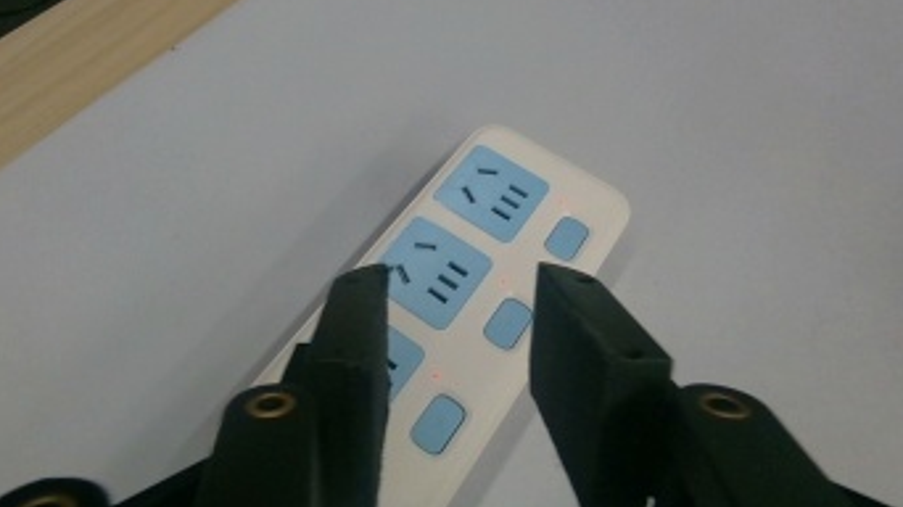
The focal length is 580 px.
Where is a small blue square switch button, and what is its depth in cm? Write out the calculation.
Position in the image: (442, 418)
Endpoints: (421, 448), (453, 400)
Size in the image = √((453 - 421)² + (448 - 400)²) = 58 px
Physical size ≈ 1.8 cm
Distance = focal length × physical size / size in the image = 580 × 1.8 / 58 = 18.0 cm
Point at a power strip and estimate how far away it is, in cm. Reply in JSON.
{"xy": [508, 212], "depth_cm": 21.5}
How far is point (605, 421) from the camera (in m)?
0.075
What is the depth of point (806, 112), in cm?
28.7
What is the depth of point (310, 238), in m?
0.240
